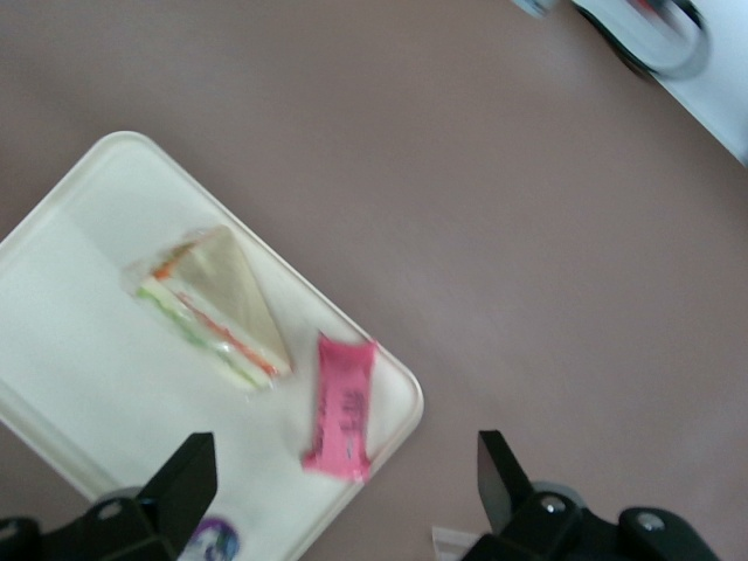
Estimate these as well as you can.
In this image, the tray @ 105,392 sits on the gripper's left.
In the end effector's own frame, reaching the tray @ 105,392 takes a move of 239 mm to the left, 79 mm down and 240 mm forward.
